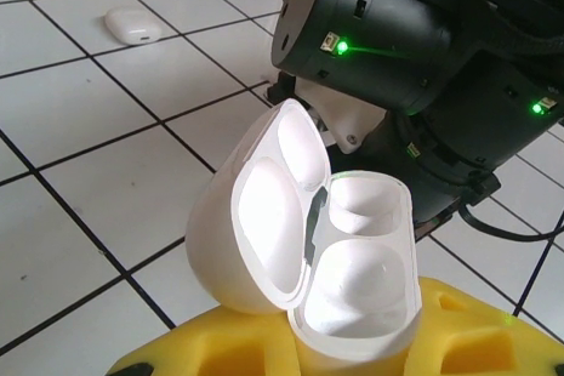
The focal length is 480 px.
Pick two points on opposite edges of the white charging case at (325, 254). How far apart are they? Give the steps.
Real size: about 3.9 cm
Opposite edges: (218, 171), (415, 324)
Size in the image = sqrt((415 - 218)^2 + (324 - 171)^2) = 249 px
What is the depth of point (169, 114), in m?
0.398
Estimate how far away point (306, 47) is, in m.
0.166
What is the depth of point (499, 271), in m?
0.388
